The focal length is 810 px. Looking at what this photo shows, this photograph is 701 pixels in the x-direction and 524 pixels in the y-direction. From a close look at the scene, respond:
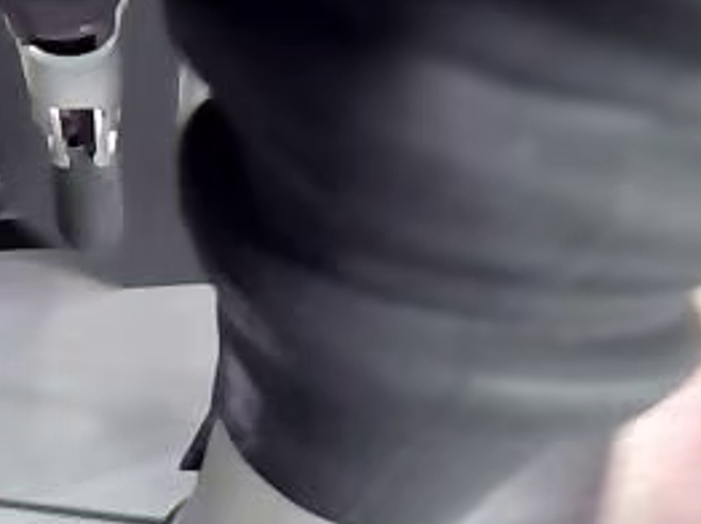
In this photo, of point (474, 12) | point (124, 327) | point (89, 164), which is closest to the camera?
point (474, 12)

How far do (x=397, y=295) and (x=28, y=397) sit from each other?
29.91 inches

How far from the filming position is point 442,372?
86mm

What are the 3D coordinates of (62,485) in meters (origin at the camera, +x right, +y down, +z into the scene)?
(-0.263, 0.205, 0.695)

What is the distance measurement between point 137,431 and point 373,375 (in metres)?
0.640

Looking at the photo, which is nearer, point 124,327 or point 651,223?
point 651,223

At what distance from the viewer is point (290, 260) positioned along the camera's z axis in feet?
0.267

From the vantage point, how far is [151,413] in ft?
2.246

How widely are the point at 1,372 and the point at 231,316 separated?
77.5 centimetres

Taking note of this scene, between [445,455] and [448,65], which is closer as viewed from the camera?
[448,65]

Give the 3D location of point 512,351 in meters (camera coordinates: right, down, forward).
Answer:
(0.016, 0.009, 0.086)

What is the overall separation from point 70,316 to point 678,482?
21.28 inches

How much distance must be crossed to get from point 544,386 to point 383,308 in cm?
2.2

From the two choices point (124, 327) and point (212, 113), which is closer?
point (212, 113)

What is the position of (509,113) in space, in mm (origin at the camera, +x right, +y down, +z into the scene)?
(11, -11, 66)

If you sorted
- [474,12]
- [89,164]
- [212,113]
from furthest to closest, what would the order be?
[89,164]
[212,113]
[474,12]

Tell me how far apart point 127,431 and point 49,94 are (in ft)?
1.890

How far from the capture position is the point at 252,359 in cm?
9.6

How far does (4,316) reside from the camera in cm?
79.4

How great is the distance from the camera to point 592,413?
0.103m

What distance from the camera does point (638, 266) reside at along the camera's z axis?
77 mm

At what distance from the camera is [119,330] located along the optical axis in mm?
737

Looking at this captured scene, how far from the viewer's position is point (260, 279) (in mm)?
84
